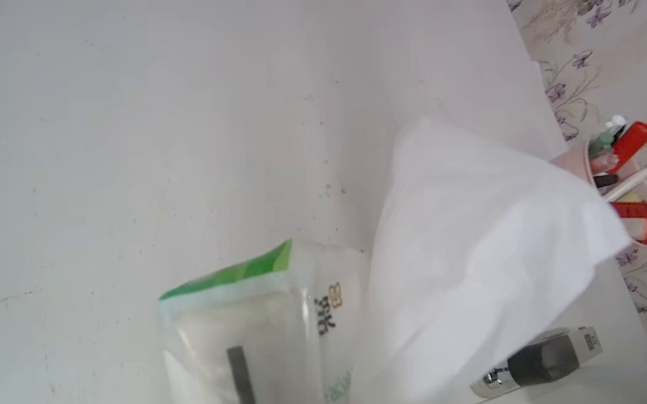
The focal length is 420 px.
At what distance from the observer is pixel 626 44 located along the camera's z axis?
59.9 cm

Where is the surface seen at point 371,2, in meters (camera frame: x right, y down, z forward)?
(0.050, -0.202, 0.499)

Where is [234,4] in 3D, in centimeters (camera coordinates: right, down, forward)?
(-8.0, -16.0, 38.4)

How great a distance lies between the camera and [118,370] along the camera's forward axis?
214mm

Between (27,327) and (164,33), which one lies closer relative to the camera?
(27,327)

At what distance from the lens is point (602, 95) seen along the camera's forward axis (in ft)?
2.031

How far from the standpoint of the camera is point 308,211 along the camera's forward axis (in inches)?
13.00

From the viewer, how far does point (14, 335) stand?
19.6cm

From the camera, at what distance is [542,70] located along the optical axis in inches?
26.79

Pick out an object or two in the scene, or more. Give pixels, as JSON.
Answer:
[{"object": "tissue", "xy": [481, 250]}]

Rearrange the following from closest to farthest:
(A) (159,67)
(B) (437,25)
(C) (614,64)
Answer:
(A) (159,67) < (B) (437,25) < (C) (614,64)

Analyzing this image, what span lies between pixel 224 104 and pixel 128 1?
0.100 metres

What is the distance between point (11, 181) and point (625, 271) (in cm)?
69.3

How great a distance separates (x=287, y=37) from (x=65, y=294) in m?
0.284

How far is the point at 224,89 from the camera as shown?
338 millimetres

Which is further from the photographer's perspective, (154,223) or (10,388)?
(154,223)

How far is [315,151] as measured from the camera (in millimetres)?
361

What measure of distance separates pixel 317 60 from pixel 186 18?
12.3 cm
